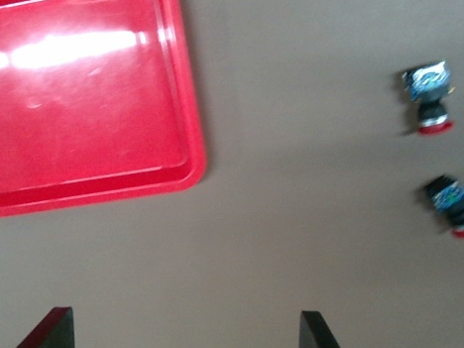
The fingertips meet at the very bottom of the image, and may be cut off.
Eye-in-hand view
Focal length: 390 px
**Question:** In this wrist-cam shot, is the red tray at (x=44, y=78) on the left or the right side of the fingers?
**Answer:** left

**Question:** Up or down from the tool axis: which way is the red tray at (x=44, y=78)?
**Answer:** up

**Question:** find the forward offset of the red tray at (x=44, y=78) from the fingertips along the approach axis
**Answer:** approx. 30.5 cm

